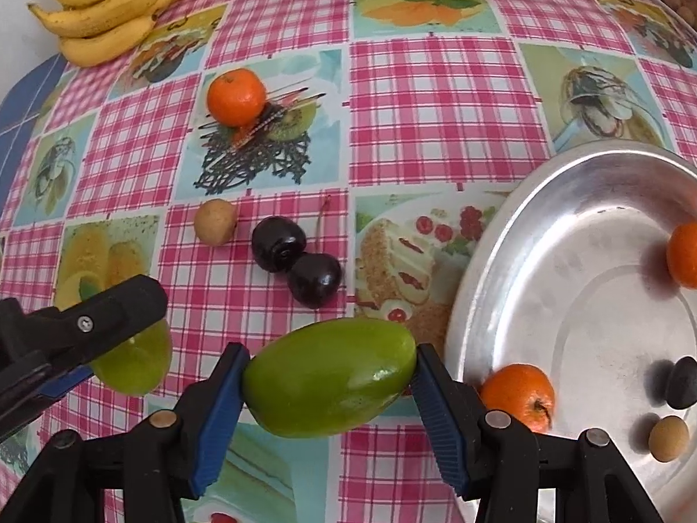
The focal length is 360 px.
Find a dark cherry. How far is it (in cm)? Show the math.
Pixel: (278, 241)
Opposite edges: (258, 264), (294, 222)
Size in pixels = √((294 − 258)² + (264 − 222)²) = 55 px
Real size ≈ 2.8 cm
Depth = focal length × real size / size in pixels = 360 × 2.8 / 55 = 18.3 cm
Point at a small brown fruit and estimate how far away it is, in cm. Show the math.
Pixel: (214, 222)
Opposite edges: (207, 244), (222, 199)
Size in pixels = √((222 − 207)² + (244 − 199)²) = 47 px
Real size ≈ 2.6 cm
Depth = focal length × real size / size in pixels = 360 × 2.6 / 47 = 19.9 cm
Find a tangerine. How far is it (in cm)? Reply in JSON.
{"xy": [236, 96], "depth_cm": 20.5}
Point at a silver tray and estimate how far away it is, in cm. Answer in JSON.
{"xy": [566, 288], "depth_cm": 15.3}
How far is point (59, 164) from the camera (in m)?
0.284
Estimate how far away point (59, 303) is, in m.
0.229
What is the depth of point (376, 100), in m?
0.212
